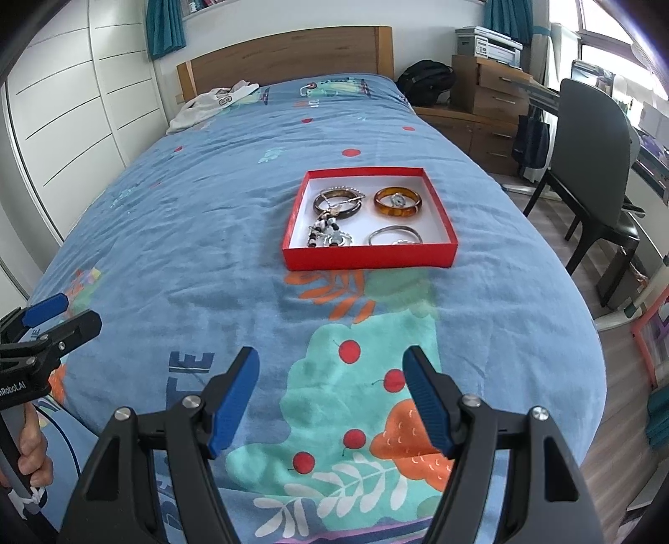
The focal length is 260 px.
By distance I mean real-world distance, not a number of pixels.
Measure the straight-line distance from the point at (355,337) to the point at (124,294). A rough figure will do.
0.37 m
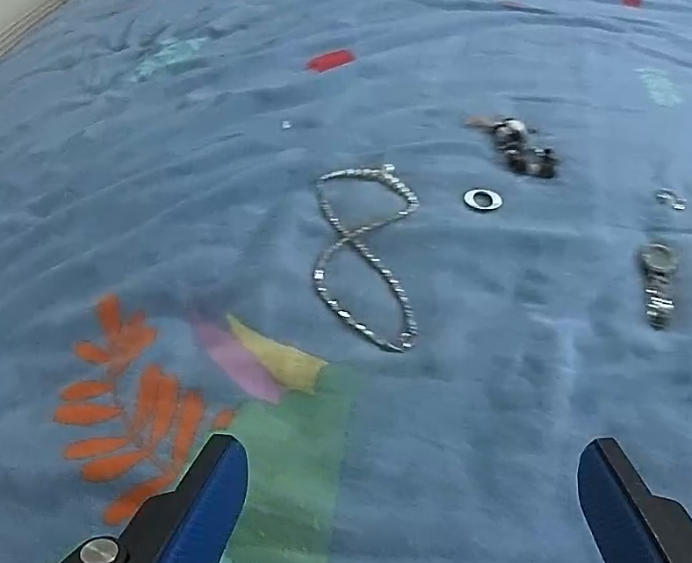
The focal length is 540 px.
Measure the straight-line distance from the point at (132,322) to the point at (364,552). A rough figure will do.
0.19 m
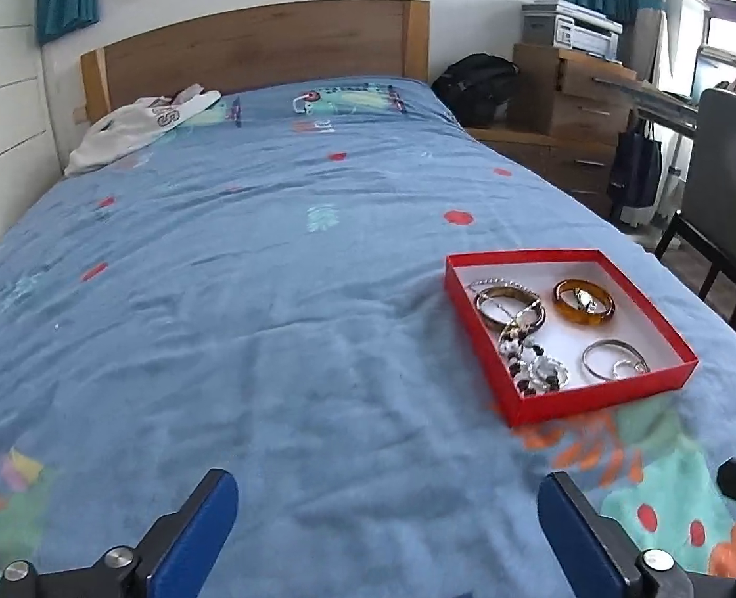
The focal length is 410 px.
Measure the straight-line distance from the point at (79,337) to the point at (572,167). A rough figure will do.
1.94 m
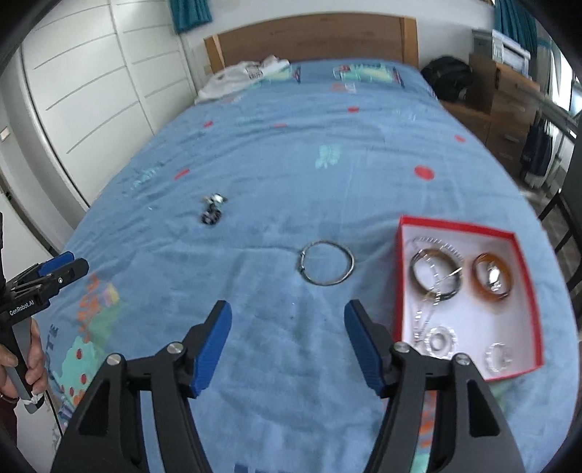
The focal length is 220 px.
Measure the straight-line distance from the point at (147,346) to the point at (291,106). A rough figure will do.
0.82 m
